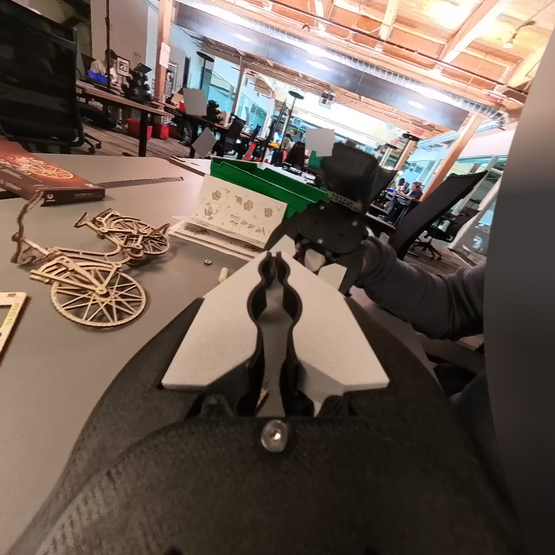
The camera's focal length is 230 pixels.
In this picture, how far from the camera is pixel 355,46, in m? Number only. 4.420
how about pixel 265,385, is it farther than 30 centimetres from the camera no
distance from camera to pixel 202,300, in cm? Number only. 9.4
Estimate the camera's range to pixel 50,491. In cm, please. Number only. 11.0
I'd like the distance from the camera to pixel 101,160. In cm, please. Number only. 54.0
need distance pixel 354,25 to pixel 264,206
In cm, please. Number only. 623.4
